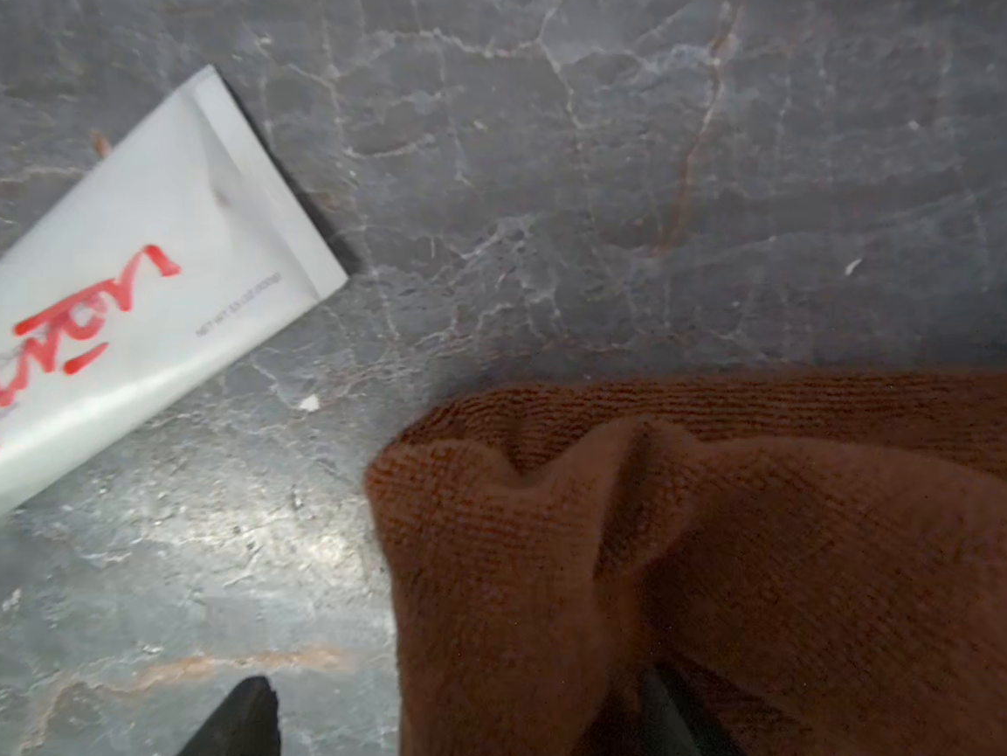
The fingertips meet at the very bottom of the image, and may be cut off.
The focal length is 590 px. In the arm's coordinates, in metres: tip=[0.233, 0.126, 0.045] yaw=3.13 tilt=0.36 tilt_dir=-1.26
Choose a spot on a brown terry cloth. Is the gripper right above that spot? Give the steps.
Brown terry cloth: at (951, 579)
Spot straight below the gripper: (457, 734)
Gap right in the picture ~ 0.066 m
Gap up in the picture ~ 0.032 m
Picture right, in the arm's axes = (cos(yaw), sin(yaw)) = (cos(3.13), sin(3.13)) = (-1.000, 0.012)
Picture up, in the arm's axes = (-sin(yaw), cos(yaw)) = (-0.012, -1.000)
Move = gap right * picture right + gap up * picture up = 0.066 * (-1.000, 0.012) + 0.032 * (-0.012, -1.000) = (-0.066, -0.031) m
Goal = tip + move = (0.233, 0.126) + (-0.066, -0.031) = (0.167, 0.095) m
Distance to move = sqrt((-0.066)**2 + (-0.031)**2) = 0.073 m
Lined up (within 0.02 m)? 0.073 >= 0.02, so no
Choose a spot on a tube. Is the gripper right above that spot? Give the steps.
Tube: at (177, 259)
Spot straight below the gripper: (457, 734)
Gap right in the picture ~ -0.063 m
Gap up in the picture ~ 0.074 m
Picture right, in the arm's axes = (cos(yaw), sin(yaw)) = (cos(3.13), sin(3.13)) = (-1.000, 0.012)
Picture up, in the arm's axes = (-sin(yaw), cos(yaw)) = (-0.012, -1.000)
Move = gap right * picture right + gap up * picture up = -0.063 * (-1.000, 0.012) + 0.074 * (-0.012, -1.000) = (0.062, -0.075) m
Goal = tip + move = (0.233, 0.126) + (0.062, -0.075) = (0.295, 0.051) m
Distance to move = sqrt(0.062**2 + (-0.075)**2) = 0.097 m
Lined up (within 0.02 m)? 0.097 >= 0.02, so no
